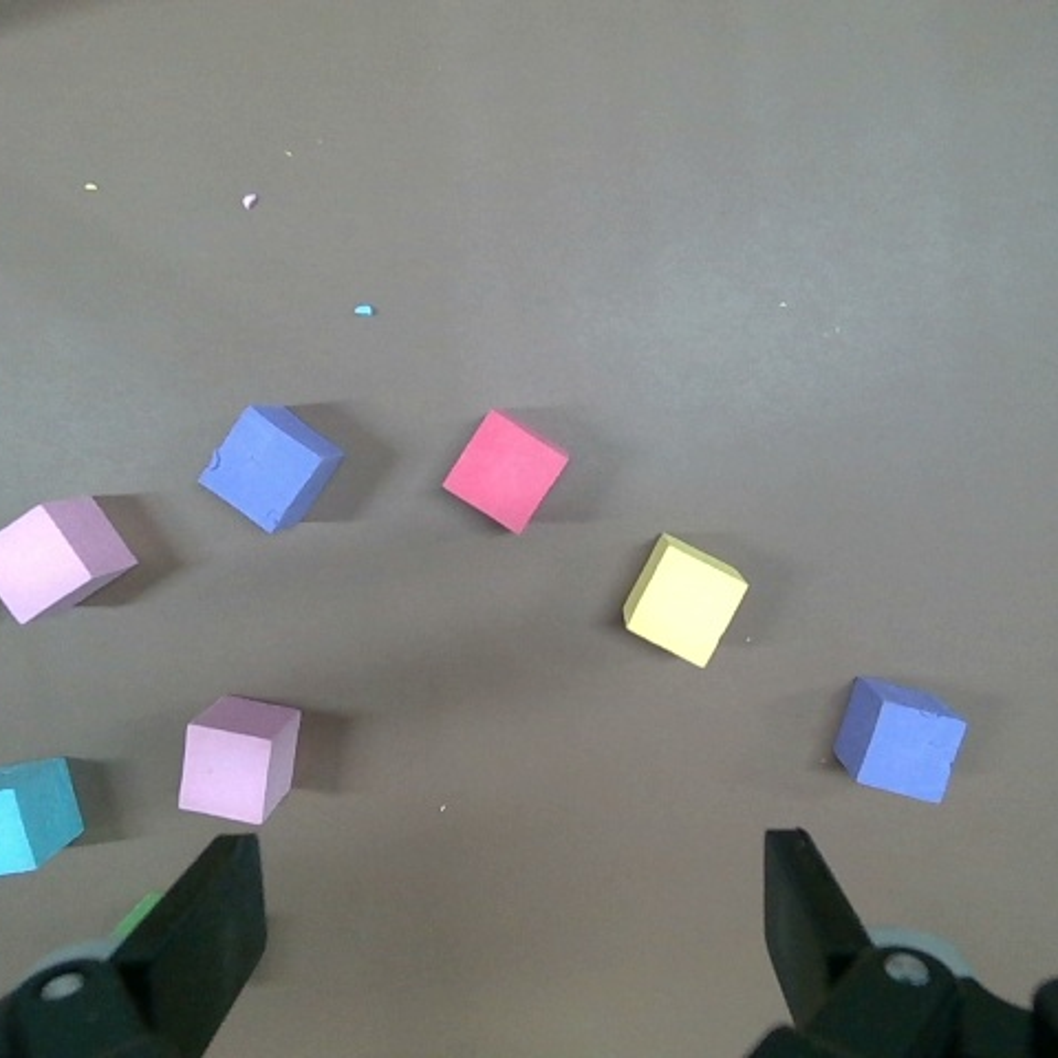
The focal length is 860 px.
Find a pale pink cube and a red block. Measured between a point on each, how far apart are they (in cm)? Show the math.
Pale pink cube: pixel (241, 743), depth: about 57.6 cm
Red block: pixel (510, 468), depth: about 54.5 cm
Gap across the image: about 26.1 cm
Depth gap = 57.6 - 54.5 = 3.1 cm
Distance = sqrt(gap across the image^2 + depth gap^2) = sqrt(26.1^2 + 3.1^2) = 26.3 cm
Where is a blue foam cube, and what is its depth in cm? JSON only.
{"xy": [274, 463], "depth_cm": 55.1}
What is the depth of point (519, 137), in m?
0.575
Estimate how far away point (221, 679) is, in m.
0.633
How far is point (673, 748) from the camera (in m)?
0.628
